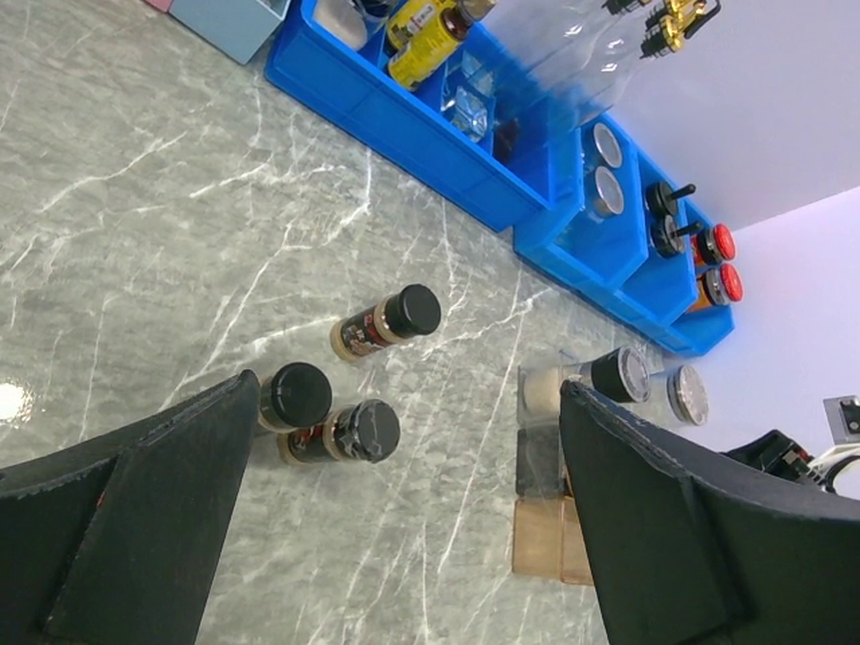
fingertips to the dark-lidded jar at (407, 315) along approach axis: 17.8 centimeters
